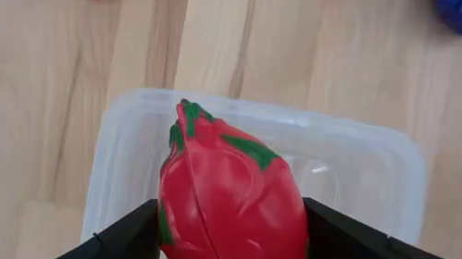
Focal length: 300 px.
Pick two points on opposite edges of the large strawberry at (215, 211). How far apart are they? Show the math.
Real span ≈ 4.2 cm
Opposite edges: (159, 209), (305, 215)
Span in pixels = sqrt((305 - 159)^2 + (215 - 209)^2) = 146 px
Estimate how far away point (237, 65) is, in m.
0.209
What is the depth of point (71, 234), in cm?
21.3
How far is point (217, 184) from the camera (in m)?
0.080
